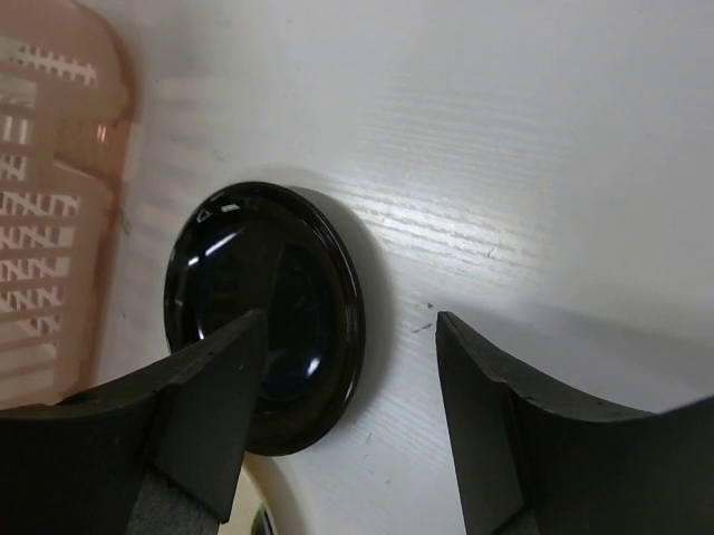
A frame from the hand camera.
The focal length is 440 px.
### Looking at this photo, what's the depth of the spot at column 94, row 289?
0.34 m

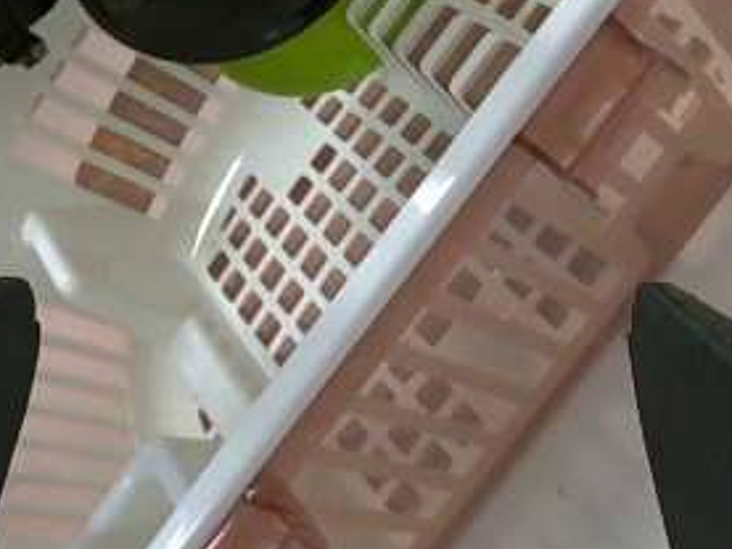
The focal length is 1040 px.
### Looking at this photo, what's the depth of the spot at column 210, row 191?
0.61 m

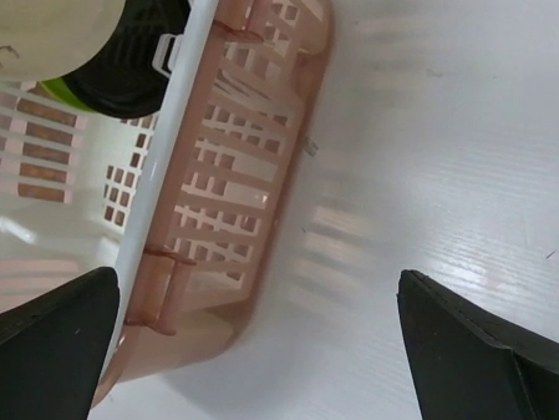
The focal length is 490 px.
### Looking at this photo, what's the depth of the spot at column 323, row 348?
0.38 m

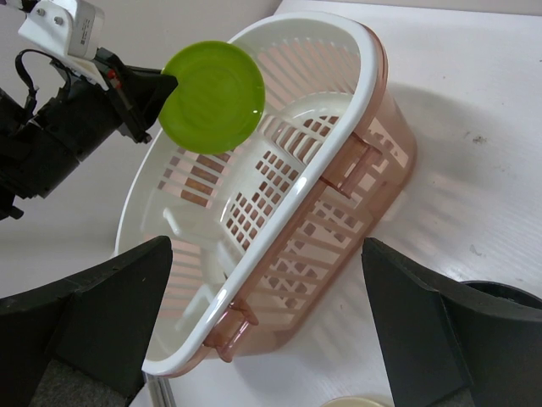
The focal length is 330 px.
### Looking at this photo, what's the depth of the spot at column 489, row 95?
0.36 m

